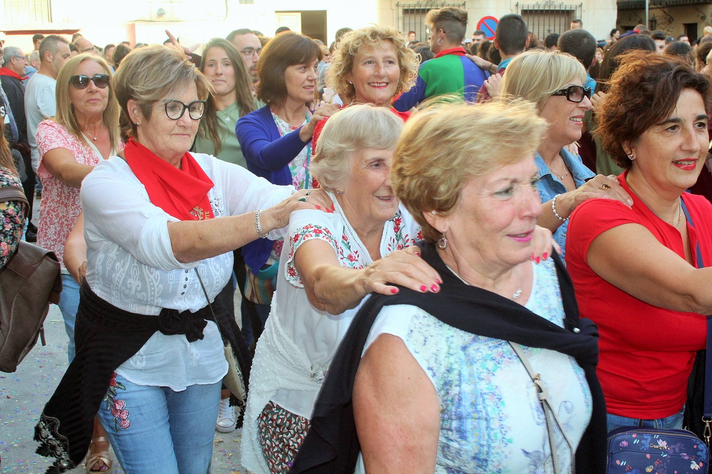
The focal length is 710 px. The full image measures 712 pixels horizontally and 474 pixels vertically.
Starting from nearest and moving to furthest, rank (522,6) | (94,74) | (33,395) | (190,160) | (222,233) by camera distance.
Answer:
(222,233), (190,160), (94,74), (33,395), (522,6)

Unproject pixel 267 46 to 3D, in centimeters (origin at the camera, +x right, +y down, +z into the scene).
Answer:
(-55, -119, 441)

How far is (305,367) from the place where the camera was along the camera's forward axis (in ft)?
7.96

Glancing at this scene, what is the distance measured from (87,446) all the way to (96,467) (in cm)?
118

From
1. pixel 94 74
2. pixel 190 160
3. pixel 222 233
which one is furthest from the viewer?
pixel 94 74

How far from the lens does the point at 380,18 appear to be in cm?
2627

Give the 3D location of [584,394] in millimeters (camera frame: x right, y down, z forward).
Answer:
(608, 420, 1877)

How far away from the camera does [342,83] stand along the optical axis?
410 cm

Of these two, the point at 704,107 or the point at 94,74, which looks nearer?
the point at 704,107

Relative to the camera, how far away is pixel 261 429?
2.54m

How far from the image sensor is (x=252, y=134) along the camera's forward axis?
13.4 ft

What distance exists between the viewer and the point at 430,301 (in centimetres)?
171

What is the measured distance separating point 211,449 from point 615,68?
407 centimetres

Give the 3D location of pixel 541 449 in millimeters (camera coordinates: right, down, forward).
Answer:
(464, 534, 1768)

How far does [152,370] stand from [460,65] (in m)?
3.70

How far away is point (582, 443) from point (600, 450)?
0.06 meters

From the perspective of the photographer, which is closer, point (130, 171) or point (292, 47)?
point (130, 171)

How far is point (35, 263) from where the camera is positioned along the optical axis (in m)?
2.93

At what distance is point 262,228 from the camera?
2.40m

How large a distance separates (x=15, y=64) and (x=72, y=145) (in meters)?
8.02

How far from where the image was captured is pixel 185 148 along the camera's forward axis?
9.01ft

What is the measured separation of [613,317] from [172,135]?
5.74ft

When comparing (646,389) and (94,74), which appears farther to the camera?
(94,74)
